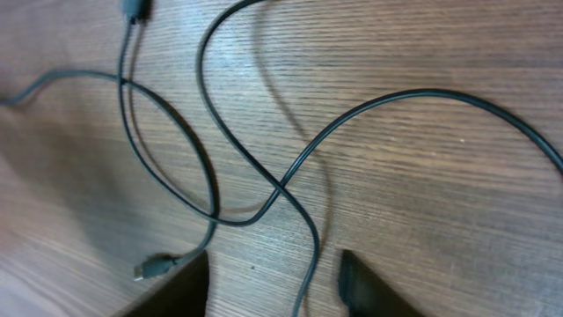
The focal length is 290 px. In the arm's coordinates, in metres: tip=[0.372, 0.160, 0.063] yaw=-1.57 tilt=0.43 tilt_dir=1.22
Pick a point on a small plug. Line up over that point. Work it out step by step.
Small plug: pixel (159, 263)
Spot straight below the gripper: (331, 185)
Gap right in the image: about -0.145 m
Gap up in the image: about -0.097 m
Image right, in the arm's axes = (cos(yaw), sin(yaw)) = (cos(-1.57), sin(-1.57)) = (0.001, -1.000)
Image up, in the arm's axes = (-sin(yaw), cos(yaw)) = (1.000, 0.001)
Move = gap right * image right + gap up * image up = -0.145 * (0.001, -1.000) + (-0.097) * (1.000, 0.001) = (-0.097, 0.145) m
Goal = tip + move = (0.372, 0.160) + (-0.097, 0.145) = (0.275, 0.305) m
Distance to move = sqrt((-0.097)^2 + 0.145^2) = 0.174 m
Already lined up (within 0.02 m)? 0.174 >= 0.02, so no
